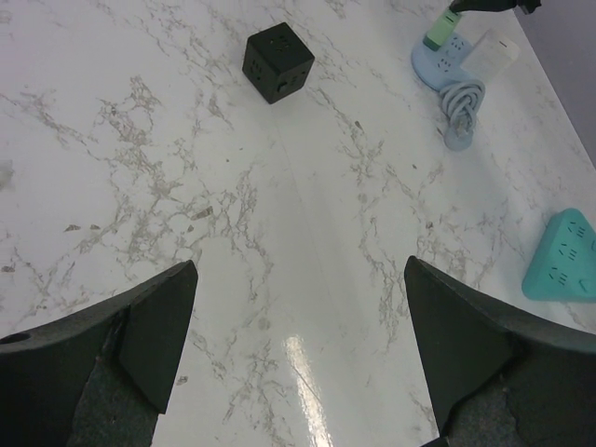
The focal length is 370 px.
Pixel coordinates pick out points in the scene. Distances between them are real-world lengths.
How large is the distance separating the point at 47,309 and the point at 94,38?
0.313 meters

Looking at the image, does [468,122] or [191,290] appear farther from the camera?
[468,122]

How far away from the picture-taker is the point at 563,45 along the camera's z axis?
0.668 meters

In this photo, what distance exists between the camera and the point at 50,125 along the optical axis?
0.382 metres

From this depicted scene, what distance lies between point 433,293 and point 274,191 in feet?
1.077

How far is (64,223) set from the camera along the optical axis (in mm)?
356

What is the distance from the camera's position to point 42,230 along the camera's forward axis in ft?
1.145

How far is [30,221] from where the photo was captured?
34.9cm

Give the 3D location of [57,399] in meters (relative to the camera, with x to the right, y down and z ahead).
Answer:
(-0.047, 0.034, 0.069)

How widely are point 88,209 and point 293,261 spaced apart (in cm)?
21.8

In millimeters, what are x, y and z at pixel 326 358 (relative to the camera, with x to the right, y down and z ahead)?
(24, 142, 384)

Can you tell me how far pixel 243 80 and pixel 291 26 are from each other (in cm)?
12.5

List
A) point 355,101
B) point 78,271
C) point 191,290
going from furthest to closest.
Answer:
point 355,101 → point 78,271 → point 191,290

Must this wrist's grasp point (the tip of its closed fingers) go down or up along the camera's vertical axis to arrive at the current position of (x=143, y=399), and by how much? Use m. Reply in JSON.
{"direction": "down", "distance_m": 0.032}

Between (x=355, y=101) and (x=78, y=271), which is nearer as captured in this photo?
(x=78, y=271)

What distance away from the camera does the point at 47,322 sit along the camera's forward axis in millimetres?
327

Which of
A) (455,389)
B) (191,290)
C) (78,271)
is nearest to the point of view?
(455,389)

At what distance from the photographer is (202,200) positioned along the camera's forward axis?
1.315 feet

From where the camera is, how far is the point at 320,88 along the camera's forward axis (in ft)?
1.616

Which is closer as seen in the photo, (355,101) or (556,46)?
(355,101)

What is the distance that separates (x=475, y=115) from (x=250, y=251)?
0.380m

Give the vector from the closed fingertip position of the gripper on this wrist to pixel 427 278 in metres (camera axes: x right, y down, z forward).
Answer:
(0.043, -0.001, -0.029)

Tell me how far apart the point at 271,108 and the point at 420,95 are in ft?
0.761

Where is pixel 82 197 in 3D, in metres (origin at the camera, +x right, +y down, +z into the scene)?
(-0.225, -0.027, 0.368)

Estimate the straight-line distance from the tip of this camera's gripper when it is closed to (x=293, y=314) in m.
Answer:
0.253

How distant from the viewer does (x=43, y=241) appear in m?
0.346

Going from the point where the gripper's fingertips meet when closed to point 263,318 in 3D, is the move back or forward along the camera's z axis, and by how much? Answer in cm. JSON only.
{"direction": "forward", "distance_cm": 23.1}
